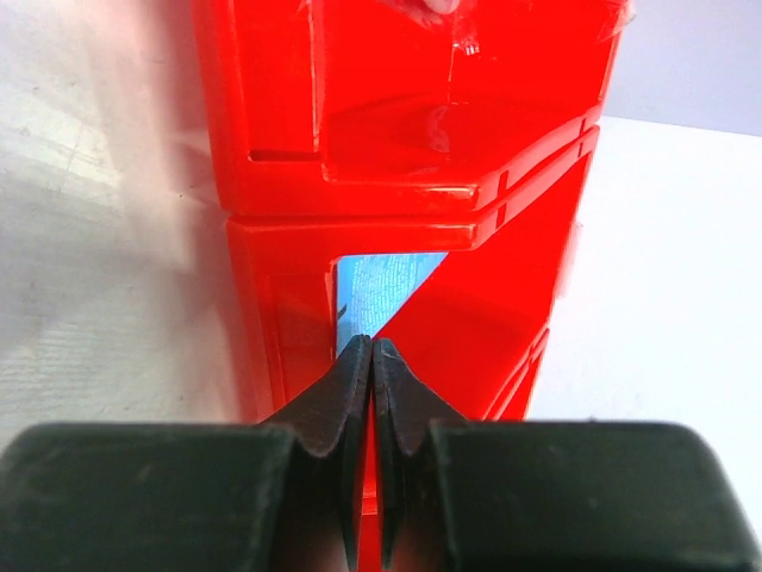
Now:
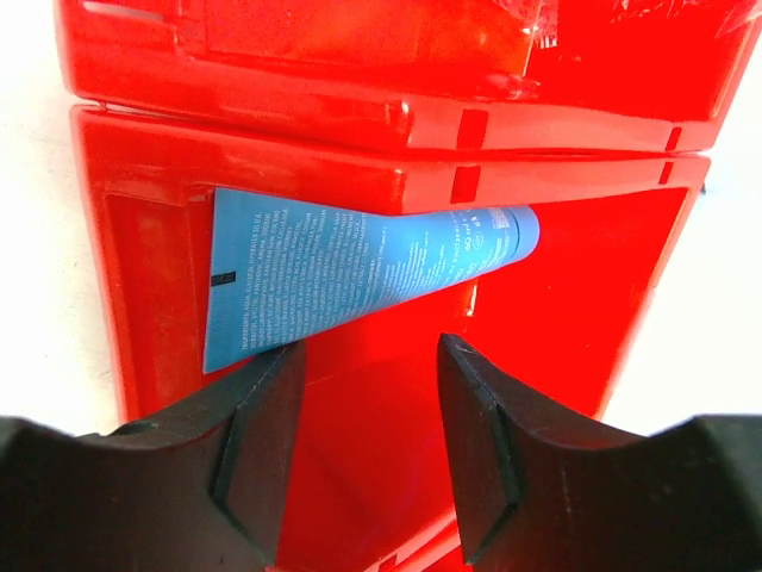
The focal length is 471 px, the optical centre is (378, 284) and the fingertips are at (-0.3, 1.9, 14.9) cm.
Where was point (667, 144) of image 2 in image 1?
[579, 132]
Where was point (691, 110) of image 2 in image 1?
[587, 97]
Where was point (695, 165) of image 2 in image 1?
[593, 135]
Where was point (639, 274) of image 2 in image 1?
[566, 217]
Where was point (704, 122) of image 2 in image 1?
[596, 105]
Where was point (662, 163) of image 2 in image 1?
[578, 145]
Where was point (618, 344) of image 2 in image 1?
[557, 266]
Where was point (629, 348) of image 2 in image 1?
[564, 267]
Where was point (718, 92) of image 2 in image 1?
[602, 80]
